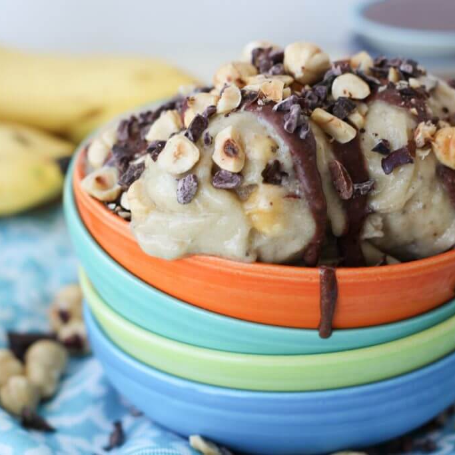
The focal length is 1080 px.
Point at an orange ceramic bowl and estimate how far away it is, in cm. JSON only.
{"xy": [280, 282], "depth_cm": 29.6}
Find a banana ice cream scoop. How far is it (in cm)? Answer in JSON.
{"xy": [311, 165], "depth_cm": 29.4}
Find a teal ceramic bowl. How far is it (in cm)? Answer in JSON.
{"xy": [227, 328], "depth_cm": 30.4}
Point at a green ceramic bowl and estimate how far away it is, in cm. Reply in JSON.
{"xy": [295, 366], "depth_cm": 30.5}
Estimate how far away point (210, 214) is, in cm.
29.4
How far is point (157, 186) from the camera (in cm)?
29.9
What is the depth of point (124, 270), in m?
0.317
